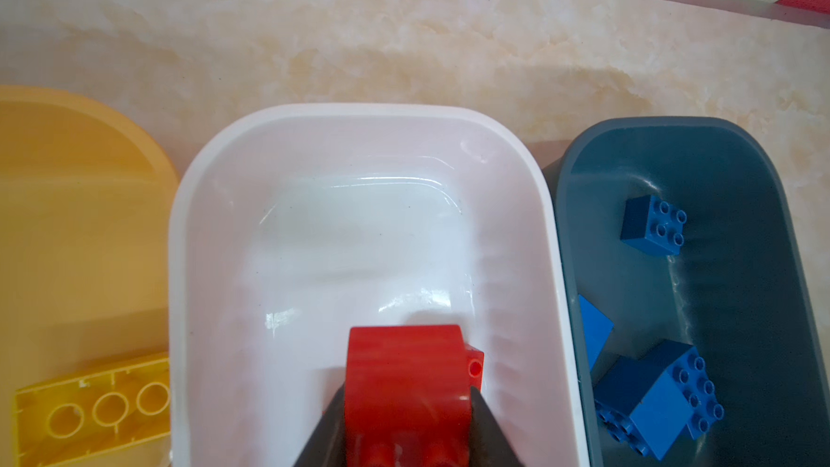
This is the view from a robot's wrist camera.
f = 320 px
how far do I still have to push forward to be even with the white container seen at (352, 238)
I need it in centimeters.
10.5
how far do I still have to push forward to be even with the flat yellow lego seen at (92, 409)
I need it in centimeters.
3.0
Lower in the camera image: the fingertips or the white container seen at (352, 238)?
the fingertips
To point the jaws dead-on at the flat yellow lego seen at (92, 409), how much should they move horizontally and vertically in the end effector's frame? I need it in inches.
left by 5.5, down by 1.8
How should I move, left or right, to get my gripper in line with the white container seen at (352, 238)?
left
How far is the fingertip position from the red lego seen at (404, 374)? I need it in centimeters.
2.3
